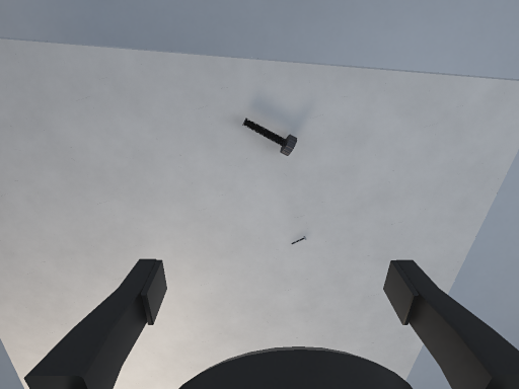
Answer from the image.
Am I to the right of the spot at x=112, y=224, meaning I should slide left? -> Yes
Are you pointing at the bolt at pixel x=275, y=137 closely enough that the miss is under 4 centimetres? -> Yes
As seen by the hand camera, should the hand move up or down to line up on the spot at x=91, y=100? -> Up
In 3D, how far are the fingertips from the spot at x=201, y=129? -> 31.3 centimetres
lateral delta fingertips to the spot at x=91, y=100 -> Left 23.5 centimetres
